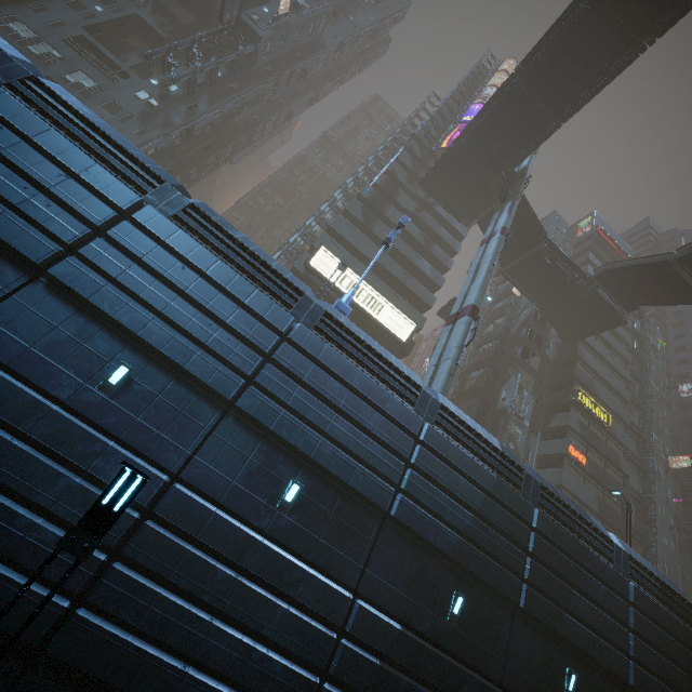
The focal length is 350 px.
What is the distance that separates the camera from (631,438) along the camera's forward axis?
41.9m

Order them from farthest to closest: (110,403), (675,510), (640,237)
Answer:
(640,237)
(675,510)
(110,403)

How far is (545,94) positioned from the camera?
27.1 meters

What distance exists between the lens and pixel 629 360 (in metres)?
42.1

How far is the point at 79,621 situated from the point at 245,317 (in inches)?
315

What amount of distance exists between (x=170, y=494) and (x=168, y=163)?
3685 centimetres

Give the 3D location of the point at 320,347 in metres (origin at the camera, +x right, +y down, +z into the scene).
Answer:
(-0.88, 0.06, 11.92)

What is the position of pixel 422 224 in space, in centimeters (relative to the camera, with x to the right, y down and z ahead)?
(808, -1289, 3666)

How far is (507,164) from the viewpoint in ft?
104

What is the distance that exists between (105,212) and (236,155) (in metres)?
43.2

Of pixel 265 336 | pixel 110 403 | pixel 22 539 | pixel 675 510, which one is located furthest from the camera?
pixel 675 510

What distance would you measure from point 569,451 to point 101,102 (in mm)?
48701

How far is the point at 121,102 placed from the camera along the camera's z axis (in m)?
28.0

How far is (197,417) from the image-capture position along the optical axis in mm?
9609

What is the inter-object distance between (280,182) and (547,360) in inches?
2188

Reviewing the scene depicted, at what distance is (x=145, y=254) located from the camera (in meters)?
10.3

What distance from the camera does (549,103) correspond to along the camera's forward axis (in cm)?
2731

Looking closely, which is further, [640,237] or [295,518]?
[640,237]

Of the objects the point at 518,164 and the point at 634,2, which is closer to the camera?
the point at 634,2

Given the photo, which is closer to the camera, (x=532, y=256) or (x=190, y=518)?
(x=190, y=518)

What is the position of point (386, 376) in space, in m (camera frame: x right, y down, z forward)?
(1.56, 1.19, 13.32)

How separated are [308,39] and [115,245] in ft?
155

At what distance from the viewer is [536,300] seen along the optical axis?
3712 centimetres
